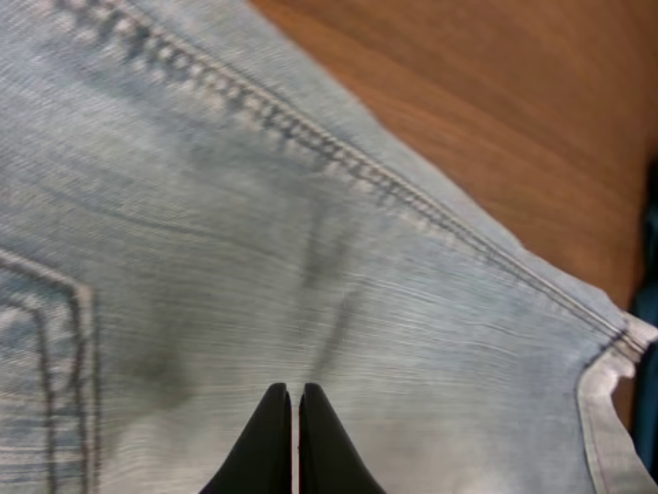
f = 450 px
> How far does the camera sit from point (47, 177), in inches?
About 3.9in
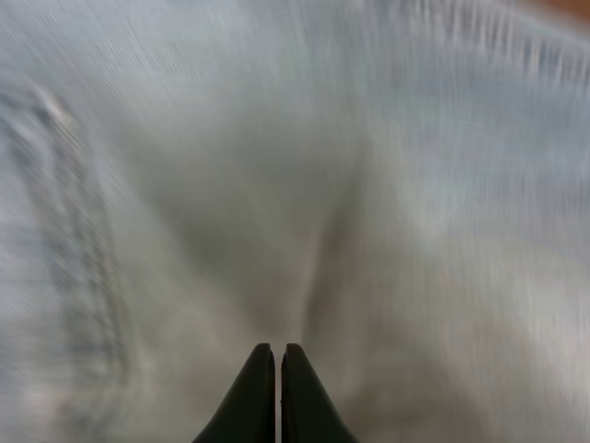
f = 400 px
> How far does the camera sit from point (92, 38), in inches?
About 3.9in
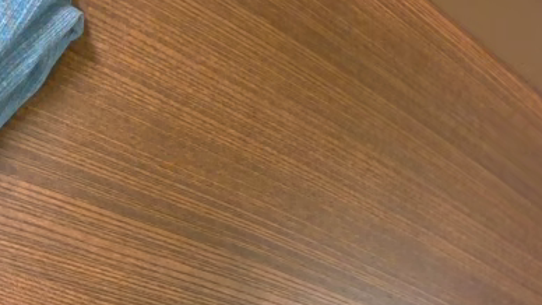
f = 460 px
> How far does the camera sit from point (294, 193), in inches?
About 10.8in
